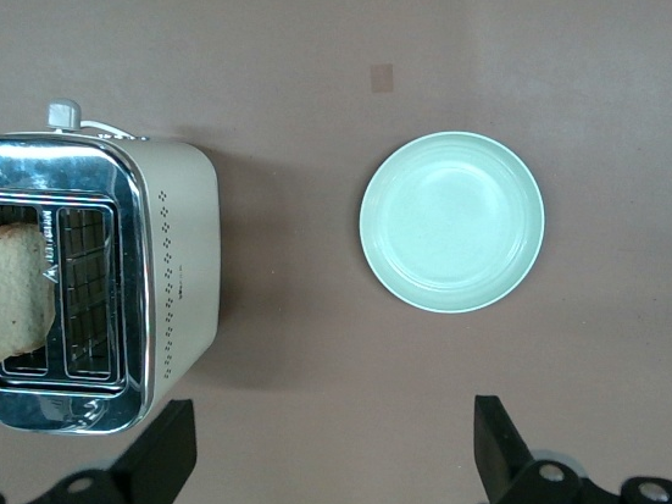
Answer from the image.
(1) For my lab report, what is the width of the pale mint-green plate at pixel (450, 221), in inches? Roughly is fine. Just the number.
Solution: 8
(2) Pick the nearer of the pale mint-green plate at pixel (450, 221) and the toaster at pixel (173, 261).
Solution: toaster
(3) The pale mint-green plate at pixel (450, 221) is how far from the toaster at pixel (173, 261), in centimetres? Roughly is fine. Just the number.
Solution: 29
